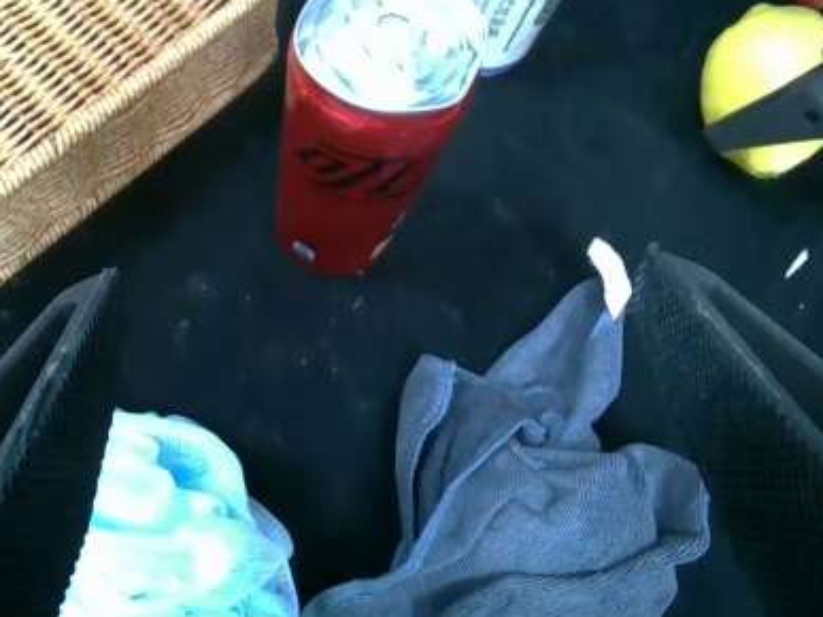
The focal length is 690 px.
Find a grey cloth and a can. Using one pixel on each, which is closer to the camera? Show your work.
Grey cloth: pixel (553, 528), depth ≈ 26.0 cm
Can: pixel (388, 39), depth ≈ 19.3 cm
Comparison: 19.3 < 26.0
Closer to the camera: can
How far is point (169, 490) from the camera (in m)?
0.206
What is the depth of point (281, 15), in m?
0.361
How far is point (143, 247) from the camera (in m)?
0.318
